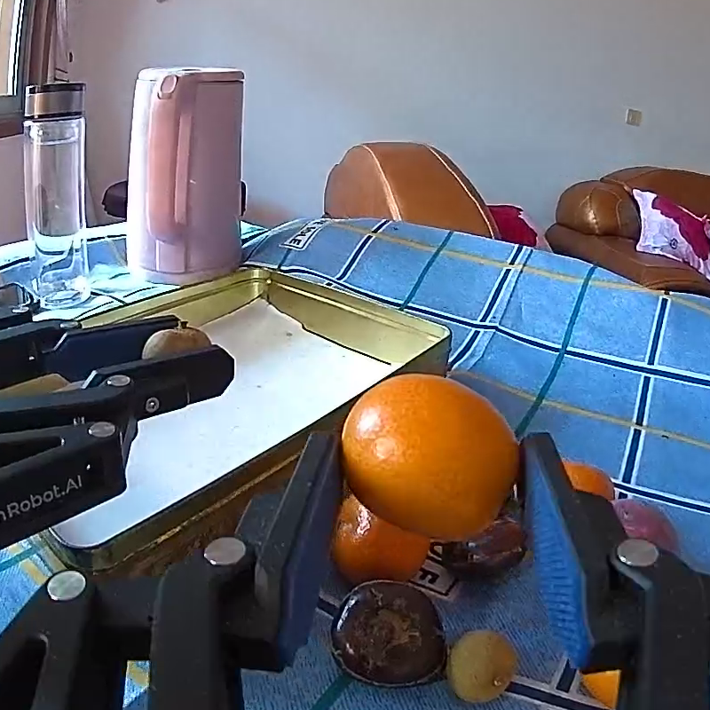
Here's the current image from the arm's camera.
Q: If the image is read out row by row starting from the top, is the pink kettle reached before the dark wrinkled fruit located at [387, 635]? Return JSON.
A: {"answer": "yes"}
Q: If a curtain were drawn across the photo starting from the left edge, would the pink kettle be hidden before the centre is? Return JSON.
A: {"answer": "yes"}
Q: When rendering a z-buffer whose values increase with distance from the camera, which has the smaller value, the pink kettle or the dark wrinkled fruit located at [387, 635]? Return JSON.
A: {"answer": "the dark wrinkled fruit"}
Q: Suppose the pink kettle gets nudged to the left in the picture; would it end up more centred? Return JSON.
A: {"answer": "no"}
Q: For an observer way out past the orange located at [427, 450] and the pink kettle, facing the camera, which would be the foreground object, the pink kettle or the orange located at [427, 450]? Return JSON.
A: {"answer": "the pink kettle"}
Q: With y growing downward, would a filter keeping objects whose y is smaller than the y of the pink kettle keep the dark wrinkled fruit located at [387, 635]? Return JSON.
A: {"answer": "no"}
